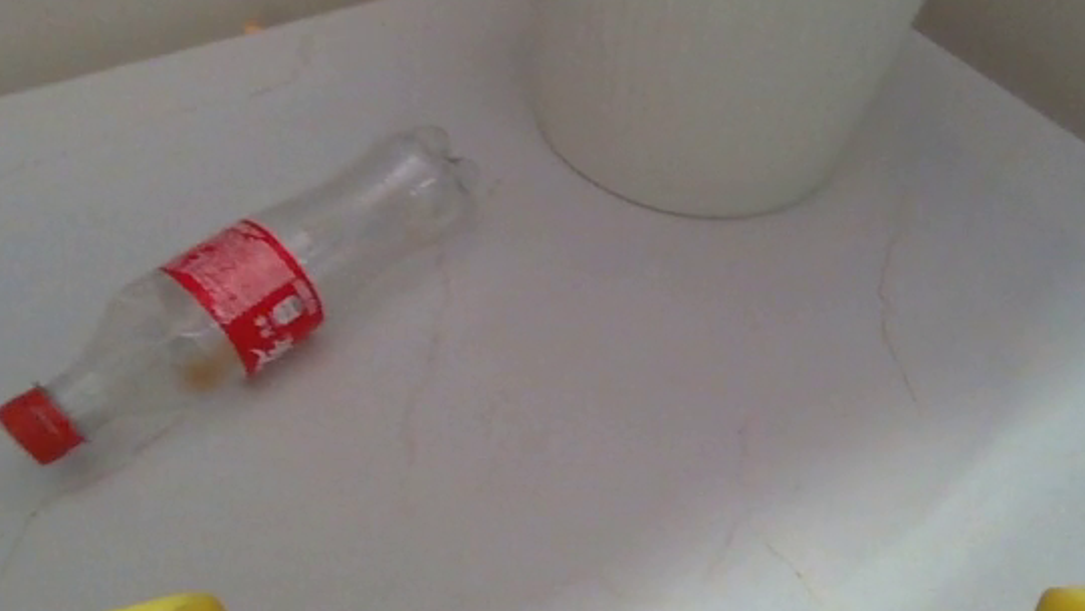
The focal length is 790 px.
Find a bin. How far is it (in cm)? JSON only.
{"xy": [738, 39], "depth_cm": 38.3}
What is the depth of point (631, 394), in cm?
40.8
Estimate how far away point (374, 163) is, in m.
0.412
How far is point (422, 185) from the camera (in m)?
0.416
